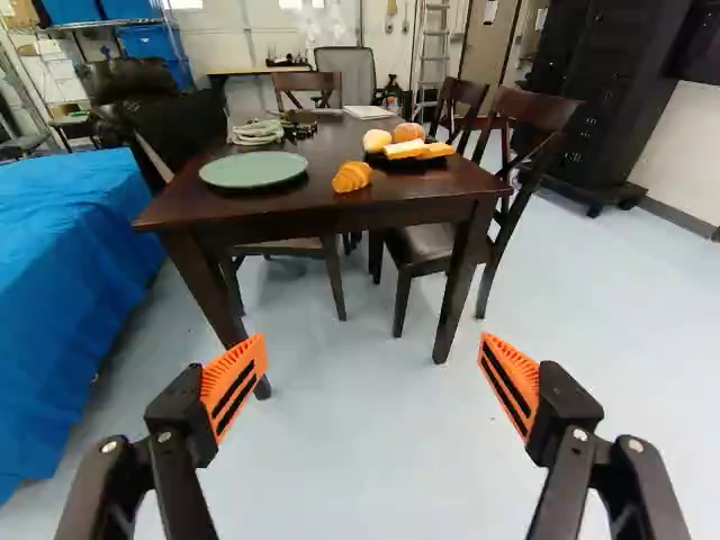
The camera is separated from the dark table near column 326, row 208 by 557 mm.
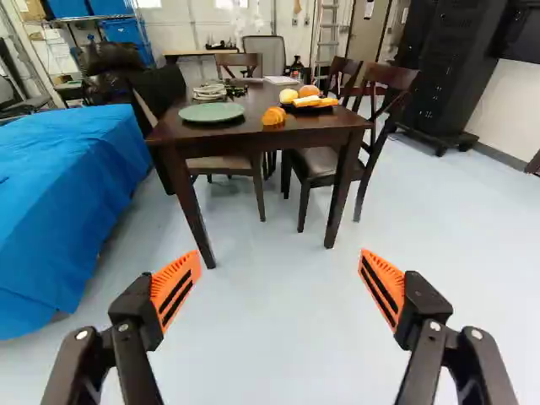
The camera is separated from the table near column 245, row 129 by 691 mm.
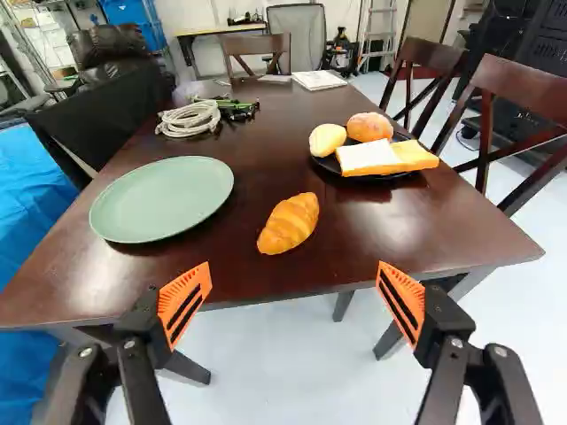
The camera is separated from the croissant near column 290, row 223 by 301 mm.
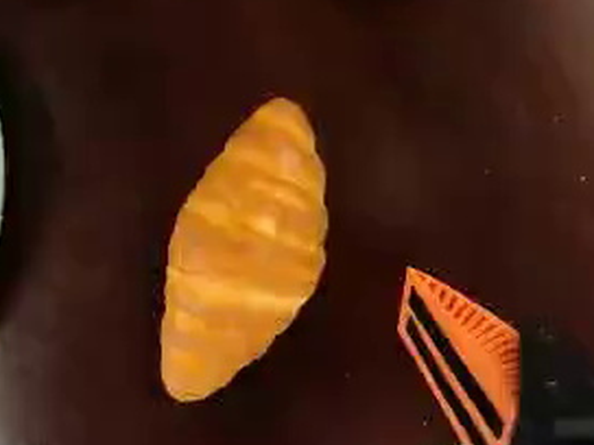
The camera is separated from the croissant near column 247, row 249 by 217 mm.
